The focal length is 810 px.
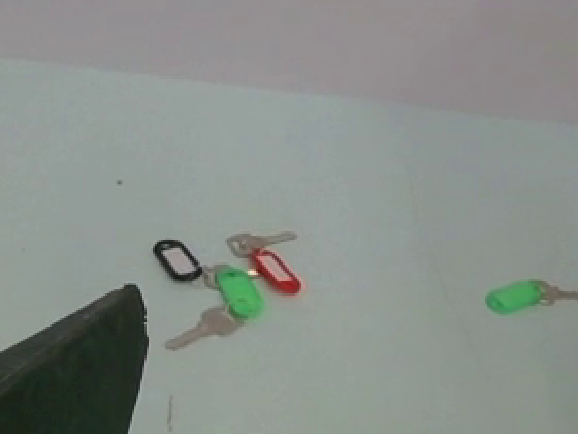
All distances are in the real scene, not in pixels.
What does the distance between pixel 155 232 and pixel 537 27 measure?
0.406 m

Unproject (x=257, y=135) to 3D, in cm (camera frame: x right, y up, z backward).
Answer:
(-2.6, 7.2, -71.8)

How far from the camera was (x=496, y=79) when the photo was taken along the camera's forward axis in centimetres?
77.5

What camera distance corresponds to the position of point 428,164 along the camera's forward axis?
718 mm

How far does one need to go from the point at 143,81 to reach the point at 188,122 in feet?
0.245

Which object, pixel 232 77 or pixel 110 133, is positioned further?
pixel 232 77

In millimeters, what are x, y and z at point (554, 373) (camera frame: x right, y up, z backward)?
(182, -107, -535)

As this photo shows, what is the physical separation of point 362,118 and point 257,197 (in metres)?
0.165

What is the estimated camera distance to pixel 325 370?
1.690 feet

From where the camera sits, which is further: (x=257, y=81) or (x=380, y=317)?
(x=257, y=81)

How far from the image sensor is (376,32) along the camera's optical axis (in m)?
0.742

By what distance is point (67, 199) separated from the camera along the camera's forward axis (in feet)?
2.019

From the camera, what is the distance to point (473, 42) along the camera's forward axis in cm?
75.0

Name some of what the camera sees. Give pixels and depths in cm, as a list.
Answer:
- green-tagged key (515, 298): 58.5 cm

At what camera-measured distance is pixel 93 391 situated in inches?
5.02

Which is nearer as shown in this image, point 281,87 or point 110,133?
point 110,133

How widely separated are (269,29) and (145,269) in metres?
0.281

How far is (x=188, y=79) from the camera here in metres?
0.773
